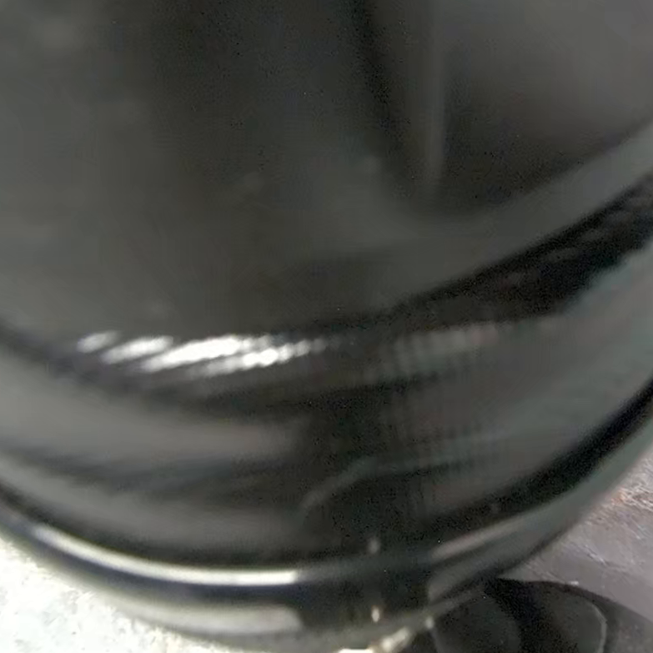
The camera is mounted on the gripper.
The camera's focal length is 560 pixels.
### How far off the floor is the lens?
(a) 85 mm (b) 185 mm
(b) 185 mm

